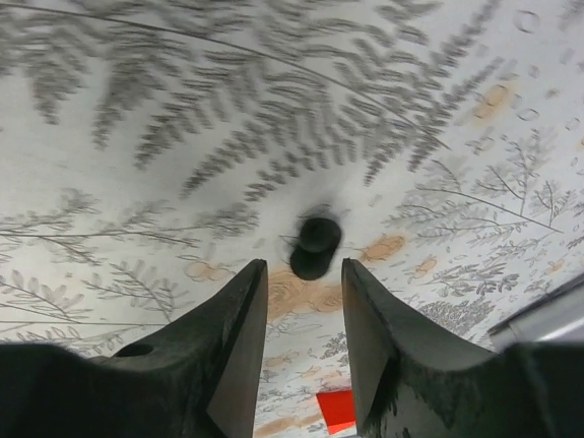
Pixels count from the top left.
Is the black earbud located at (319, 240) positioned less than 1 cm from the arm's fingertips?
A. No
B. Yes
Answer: A
